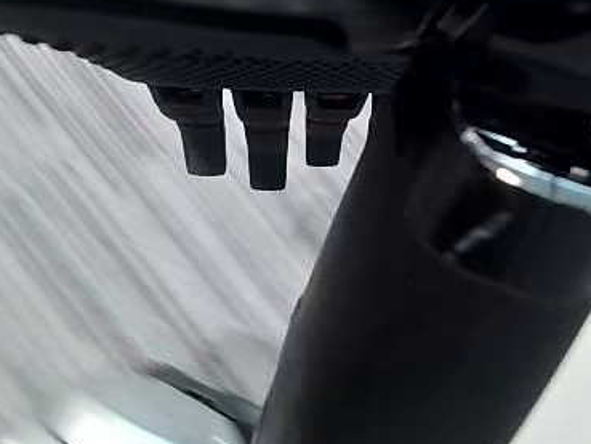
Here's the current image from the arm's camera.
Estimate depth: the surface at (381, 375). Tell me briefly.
The depth at the surface at (381, 375) is 3.0 in.
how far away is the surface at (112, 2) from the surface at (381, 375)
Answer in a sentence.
A string stretched from the surface at (381, 375) to the surface at (112, 2) would measure 2.5 in.
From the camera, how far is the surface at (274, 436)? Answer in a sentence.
The estimated depth of the surface at (274, 436) from the camera is 3.9 in.
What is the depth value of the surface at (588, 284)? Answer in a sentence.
From the lens, the surface at (588, 284) is about 2.4 in away.
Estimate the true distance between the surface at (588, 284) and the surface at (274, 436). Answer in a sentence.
The Euclidean distance from the surface at (588, 284) to the surface at (274, 436) measures 2.5 in.
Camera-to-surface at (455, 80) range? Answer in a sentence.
The surface at (455, 80) lies at roughly 2.3 in from the camera.
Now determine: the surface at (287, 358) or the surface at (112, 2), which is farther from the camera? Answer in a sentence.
As for the surface at (287, 358) and the surface at (112, 2), the farther away is the surface at (287, 358).
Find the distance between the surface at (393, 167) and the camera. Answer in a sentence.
In this image, the depth of the surface at (393, 167) is roughly 2.6 in.
